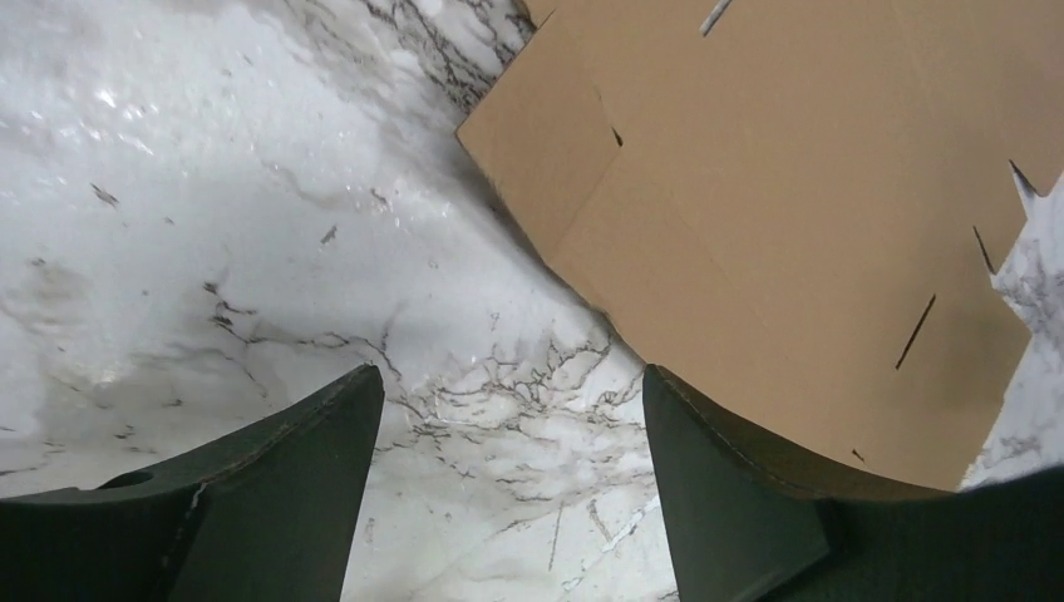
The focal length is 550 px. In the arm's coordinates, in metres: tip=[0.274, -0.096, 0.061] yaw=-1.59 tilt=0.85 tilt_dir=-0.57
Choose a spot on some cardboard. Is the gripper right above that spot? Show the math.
Cardboard: pixel (752, 176)
Spot straight below the gripper: (441, 338)
Offset right in the image ≈ 0.154 m
Offset up in the image ≈ 0.060 m
Image right, in the arm's axes = (cos(yaw), sin(yaw)) = (cos(-1.59), sin(-1.59)) = (-0.019, -1.000)
Image up, in the arm's axes = (-sin(yaw), cos(yaw)) = (1.000, -0.019)
Move = offset right * image right + offset up * image up = 0.154 * (-0.019, -1.000) + 0.060 * (1.000, -0.019) = (0.057, -0.155) m
New position = tip + move = (0.274, -0.096) + (0.057, -0.155) = (0.331, -0.251) m
Length of the move = sqrt(0.057^2 + (-0.155)^2) = 0.165 m
Lined up (within 0.02 m)? 0.165 >= 0.02, so no
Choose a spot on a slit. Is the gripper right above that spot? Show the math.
Slit: pixel (932, 295)
Spot straight below the gripper: (441, 338)
Offset right in the image ≈ 0.343 m
Offset up in the image ≈ -0.011 m (as if seen from straight overhead; perspective puts the point's pixel above the landing spot)
Image right, in the arm's axes = (cos(yaw), sin(yaw)) = (cos(-1.59), sin(-1.59)) = (-0.019, -1.000)
Image up, in the arm's axes = (-sin(yaw), cos(yaw)) = (1.000, -0.019)
Move = offset right * image right + offset up * image up = 0.343 * (-0.019, -1.000) + (-0.011) * (1.000, -0.019) = (-0.018, -0.343) m
New position = tip + move = (0.274, -0.096) + (-0.018, -0.343) = (0.256, -0.439) m
Length of the move = sqrt((-0.018)^2 + (-0.343)^2) = 0.343 m
Lined up (within 0.02 m)? 0.343 >= 0.02, so no
